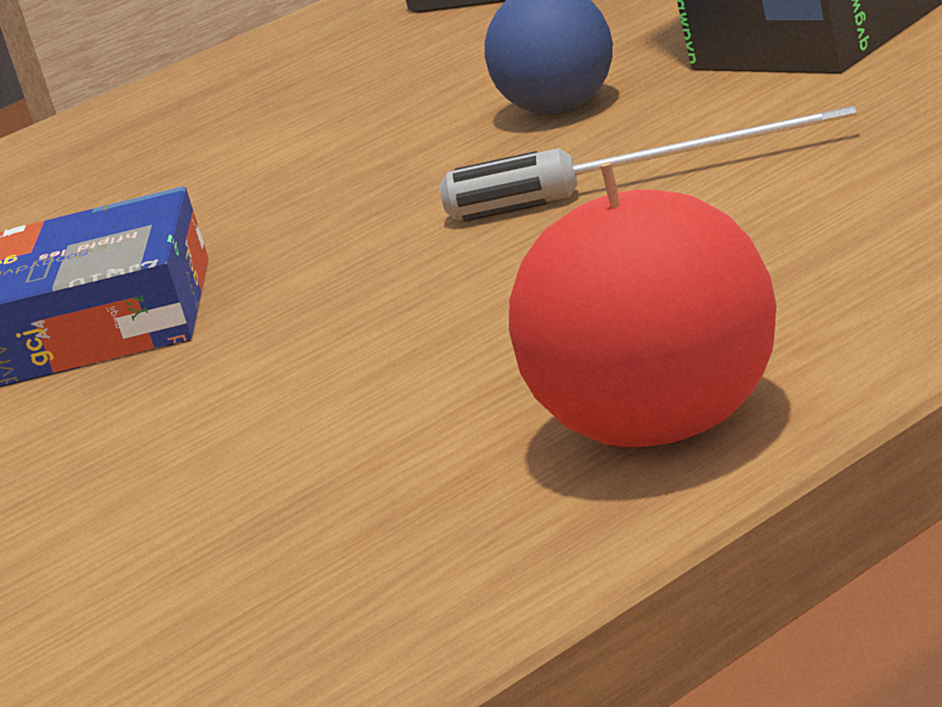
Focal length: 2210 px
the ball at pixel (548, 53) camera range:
71.5 centimetres
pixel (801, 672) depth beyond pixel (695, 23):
118.7 centimetres
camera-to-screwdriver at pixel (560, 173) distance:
65.6 centimetres
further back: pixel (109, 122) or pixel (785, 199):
pixel (109, 122)
